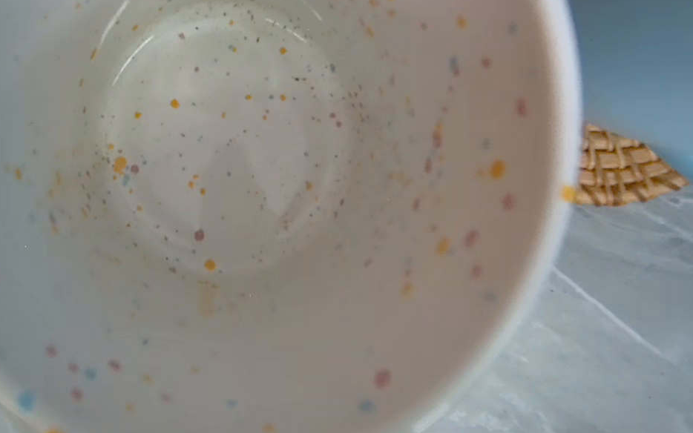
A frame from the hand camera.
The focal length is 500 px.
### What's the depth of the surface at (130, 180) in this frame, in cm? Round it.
13

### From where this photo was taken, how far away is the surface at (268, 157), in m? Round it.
0.14

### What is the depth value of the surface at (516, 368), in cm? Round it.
18

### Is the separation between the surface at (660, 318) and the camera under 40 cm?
yep

